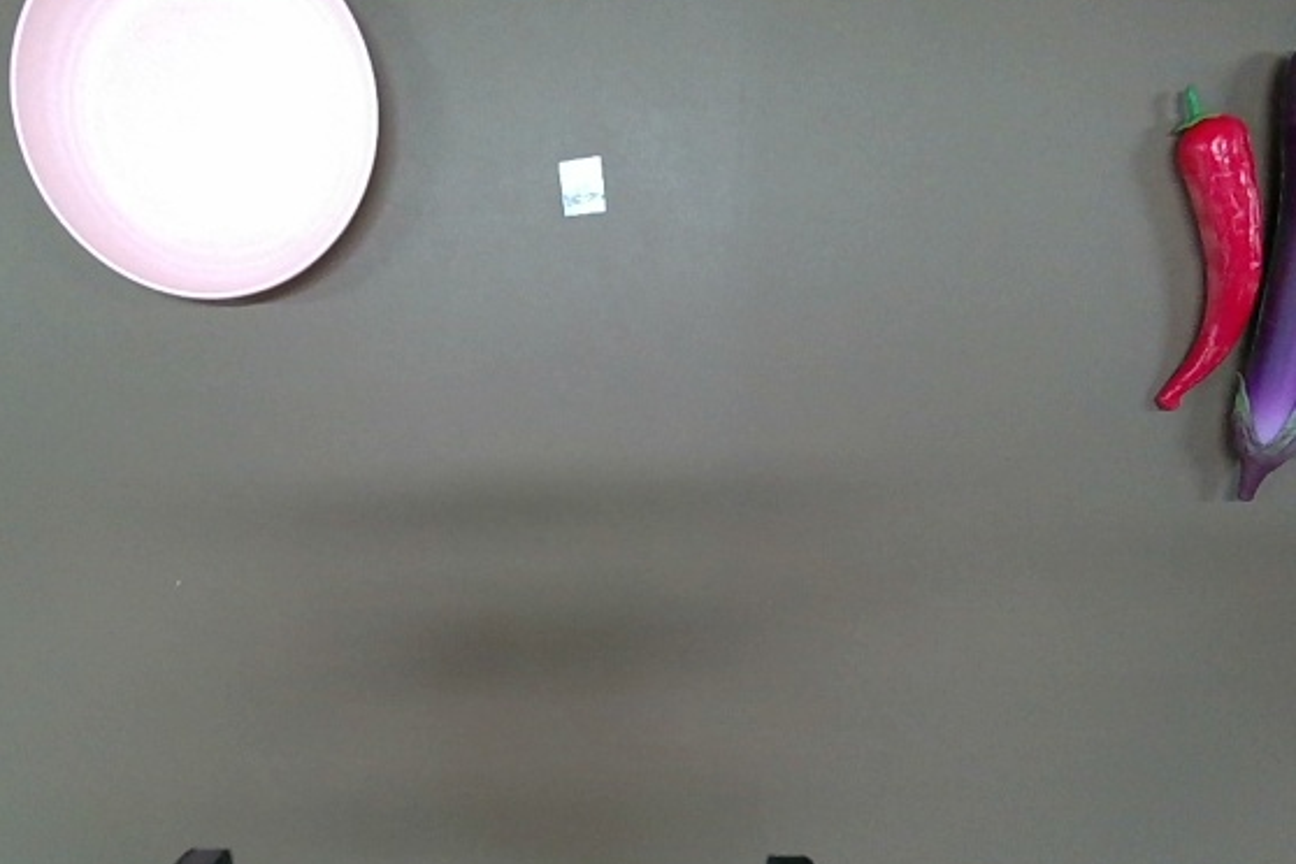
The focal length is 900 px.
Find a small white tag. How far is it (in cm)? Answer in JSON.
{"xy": [581, 175], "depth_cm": 51.1}
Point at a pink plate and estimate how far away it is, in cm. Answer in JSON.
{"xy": [193, 103], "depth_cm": 50.1}
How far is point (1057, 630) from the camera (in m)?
0.572
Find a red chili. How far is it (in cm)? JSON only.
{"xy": [1215, 161], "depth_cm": 48.7}
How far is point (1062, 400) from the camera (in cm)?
53.8
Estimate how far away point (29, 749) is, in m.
0.600
